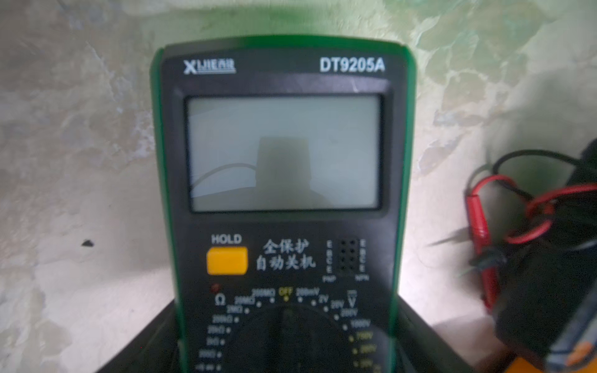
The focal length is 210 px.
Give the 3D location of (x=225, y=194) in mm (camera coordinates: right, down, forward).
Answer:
(-21, 4, 66)

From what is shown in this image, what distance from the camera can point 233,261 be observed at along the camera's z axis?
2.57 inches

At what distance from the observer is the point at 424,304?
0.136 metres

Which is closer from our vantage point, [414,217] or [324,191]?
[324,191]

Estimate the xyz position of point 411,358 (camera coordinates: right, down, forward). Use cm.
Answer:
(4.0, 5.5, 6.9)

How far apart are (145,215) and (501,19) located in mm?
220

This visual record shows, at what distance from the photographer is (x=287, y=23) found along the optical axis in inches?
4.16

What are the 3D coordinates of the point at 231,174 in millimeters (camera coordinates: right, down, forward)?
(-19, -2, 66)

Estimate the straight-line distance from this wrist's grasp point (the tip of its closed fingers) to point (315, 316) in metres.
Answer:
0.030

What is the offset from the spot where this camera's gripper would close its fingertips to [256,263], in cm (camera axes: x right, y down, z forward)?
(-1.1, -2.6, -2.9)

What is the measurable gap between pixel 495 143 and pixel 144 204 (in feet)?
0.670

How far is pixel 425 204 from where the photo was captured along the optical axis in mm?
127

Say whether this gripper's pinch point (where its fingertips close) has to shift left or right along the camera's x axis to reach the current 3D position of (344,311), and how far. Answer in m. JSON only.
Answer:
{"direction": "right", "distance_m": 0.018}

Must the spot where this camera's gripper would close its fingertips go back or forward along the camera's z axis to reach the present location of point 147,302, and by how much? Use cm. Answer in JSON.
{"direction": "forward", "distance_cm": 1.7}

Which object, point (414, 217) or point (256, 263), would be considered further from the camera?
point (414, 217)

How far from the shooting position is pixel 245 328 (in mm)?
68

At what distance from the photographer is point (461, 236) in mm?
133

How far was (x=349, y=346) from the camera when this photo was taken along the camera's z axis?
0.229 feet

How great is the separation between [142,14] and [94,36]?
24mm

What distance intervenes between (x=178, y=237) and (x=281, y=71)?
0.188ft

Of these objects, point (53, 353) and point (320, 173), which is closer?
point (320, 173)

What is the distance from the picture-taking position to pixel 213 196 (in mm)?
66

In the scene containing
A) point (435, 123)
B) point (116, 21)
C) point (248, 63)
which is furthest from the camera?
point (435, 123)

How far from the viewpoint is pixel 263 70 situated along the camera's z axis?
0.202ft

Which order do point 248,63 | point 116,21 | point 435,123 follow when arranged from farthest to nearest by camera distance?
point 435,123, point 116,21, point 248,63

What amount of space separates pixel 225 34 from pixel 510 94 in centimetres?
16.7

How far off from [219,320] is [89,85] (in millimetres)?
114
